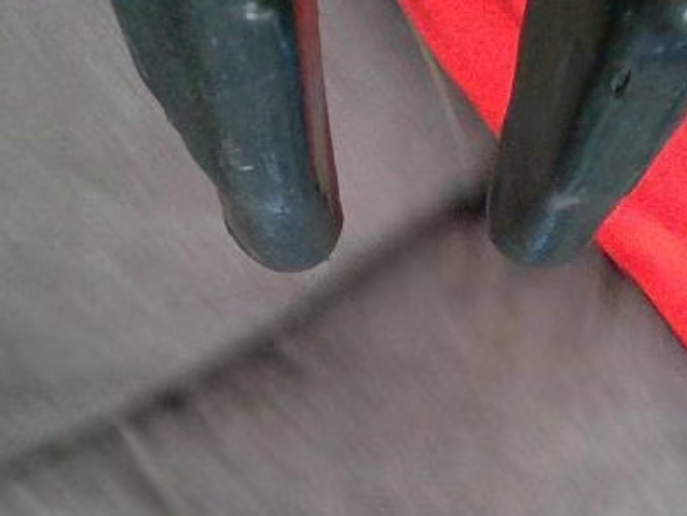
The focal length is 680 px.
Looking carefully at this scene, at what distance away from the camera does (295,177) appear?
0.242 feet

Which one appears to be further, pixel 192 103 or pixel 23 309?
pixel 23 309

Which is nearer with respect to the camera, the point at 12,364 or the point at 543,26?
the point at 543,26

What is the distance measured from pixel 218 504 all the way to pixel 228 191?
28.0 centimetres

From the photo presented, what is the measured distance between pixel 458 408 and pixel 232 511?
12.2cm

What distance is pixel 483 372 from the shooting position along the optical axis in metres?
0.277

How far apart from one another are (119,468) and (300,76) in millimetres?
343

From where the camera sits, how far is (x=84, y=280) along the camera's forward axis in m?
0.291

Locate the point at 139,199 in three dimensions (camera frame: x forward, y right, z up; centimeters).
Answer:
(27.1, -7.9, 2.2)

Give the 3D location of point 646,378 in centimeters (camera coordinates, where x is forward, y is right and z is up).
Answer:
(27.4, 12.7, -5.0)

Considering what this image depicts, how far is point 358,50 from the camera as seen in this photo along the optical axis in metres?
0.269

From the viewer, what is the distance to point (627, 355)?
274mm

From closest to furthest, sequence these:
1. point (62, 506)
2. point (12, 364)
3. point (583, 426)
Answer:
point (583, 426), point (12, 364), point (62, 506)

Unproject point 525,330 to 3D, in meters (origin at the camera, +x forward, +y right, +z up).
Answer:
(0.278, 0.076, -0.030)

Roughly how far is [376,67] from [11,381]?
223 millimetres

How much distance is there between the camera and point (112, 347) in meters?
0.321

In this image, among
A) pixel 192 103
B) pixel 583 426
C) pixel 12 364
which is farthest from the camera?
pixel 12 364

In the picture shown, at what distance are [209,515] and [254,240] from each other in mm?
271

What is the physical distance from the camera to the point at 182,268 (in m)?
0.297

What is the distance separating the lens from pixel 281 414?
0.316m

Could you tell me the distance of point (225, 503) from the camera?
1.050ft

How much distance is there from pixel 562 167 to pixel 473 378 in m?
0.215

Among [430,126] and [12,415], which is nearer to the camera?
[430,126]
